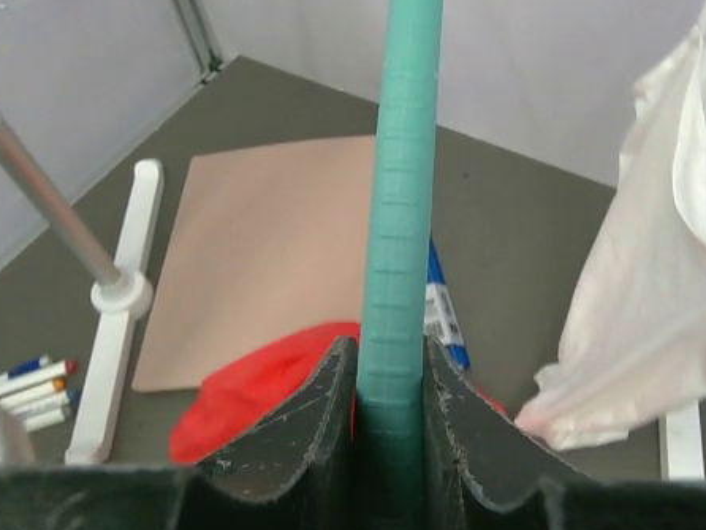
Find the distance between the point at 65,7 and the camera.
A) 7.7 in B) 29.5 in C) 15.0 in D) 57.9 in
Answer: B) 29.5 in
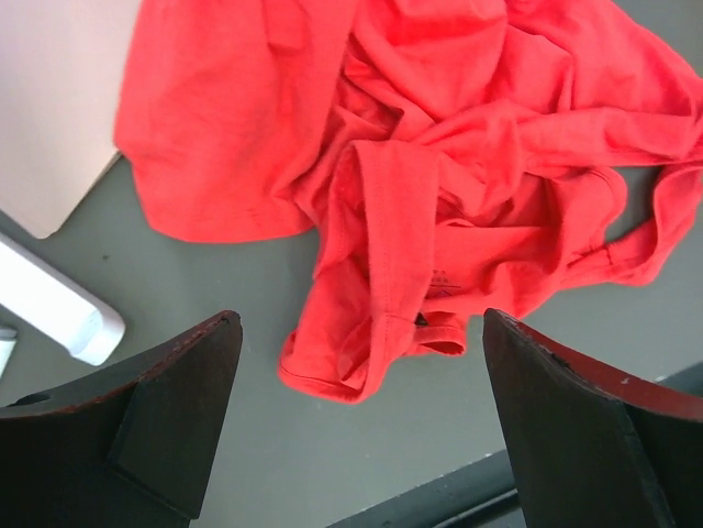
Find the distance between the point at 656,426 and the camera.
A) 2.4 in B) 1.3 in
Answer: A) 2.4 in
